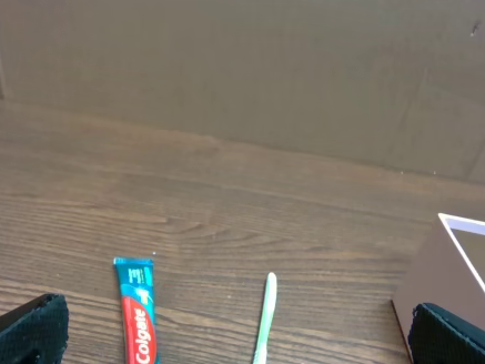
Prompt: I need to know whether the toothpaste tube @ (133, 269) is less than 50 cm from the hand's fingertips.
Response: Yes.

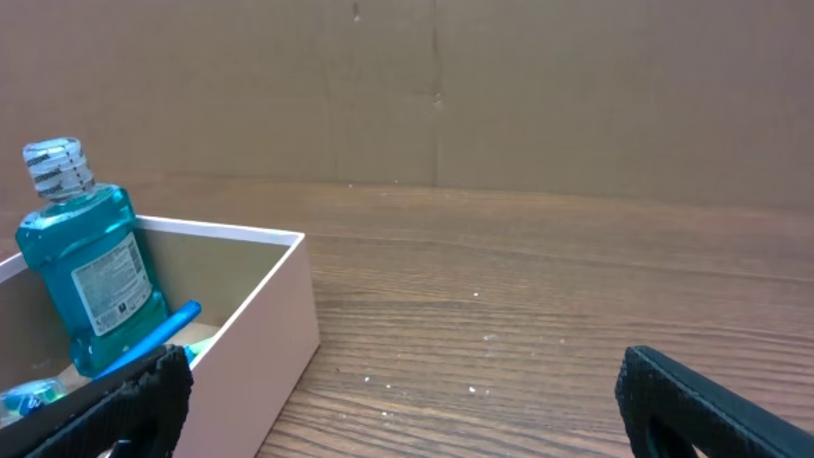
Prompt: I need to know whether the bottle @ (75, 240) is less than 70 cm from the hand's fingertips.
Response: Yes.

